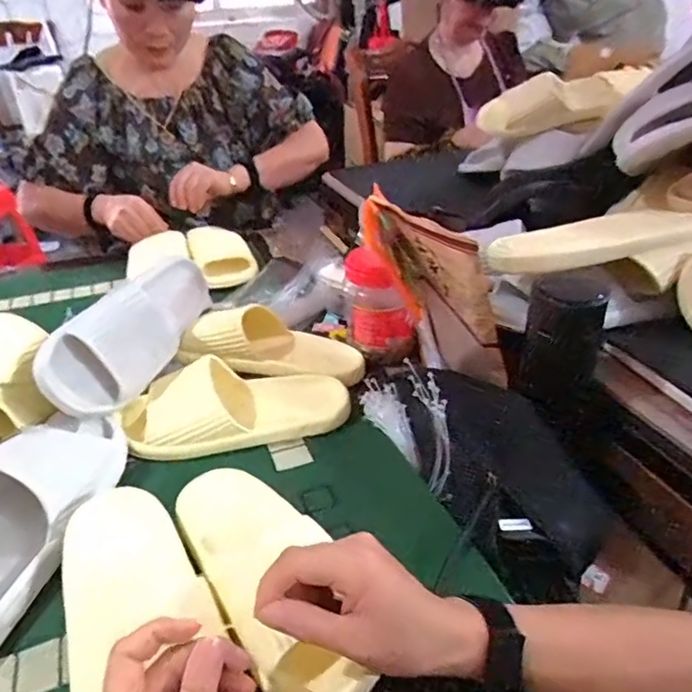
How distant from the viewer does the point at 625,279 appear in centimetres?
55.1

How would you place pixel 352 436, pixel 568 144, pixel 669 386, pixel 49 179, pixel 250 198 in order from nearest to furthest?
pixel 669 386 → pixel 352 436 → pixel 568 144 → pixel 49 179 → pixel 250 198

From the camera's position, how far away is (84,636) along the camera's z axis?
0.412m

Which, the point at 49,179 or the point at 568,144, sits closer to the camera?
the point at 568,144

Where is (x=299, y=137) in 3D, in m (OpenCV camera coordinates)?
(-0.097, -0.433, 1.197)

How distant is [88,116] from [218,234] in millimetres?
350

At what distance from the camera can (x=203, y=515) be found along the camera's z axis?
0.511 m

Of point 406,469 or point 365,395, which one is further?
point 365,395

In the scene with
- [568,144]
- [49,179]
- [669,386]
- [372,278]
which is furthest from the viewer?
[49,179]

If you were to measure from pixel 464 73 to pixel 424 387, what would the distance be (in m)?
1.263

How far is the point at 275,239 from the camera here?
1122 mm

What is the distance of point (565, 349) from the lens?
575mm

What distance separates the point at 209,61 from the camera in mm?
1116

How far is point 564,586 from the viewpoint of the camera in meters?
0.452

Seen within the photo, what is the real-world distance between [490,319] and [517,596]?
0.796 ft

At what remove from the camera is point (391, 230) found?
2.139ft

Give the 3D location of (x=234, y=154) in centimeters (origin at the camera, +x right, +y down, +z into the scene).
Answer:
(-23.1, -39.5, 118.9)

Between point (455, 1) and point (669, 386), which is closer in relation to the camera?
point (669, 386)

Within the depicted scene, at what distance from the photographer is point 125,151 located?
1.122 meters

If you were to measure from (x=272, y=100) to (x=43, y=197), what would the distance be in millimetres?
483

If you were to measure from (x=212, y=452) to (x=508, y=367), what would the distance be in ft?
1.048

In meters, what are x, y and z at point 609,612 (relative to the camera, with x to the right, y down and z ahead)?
(0.177, 0.179, 0.387)

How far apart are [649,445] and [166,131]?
1012 millimetres
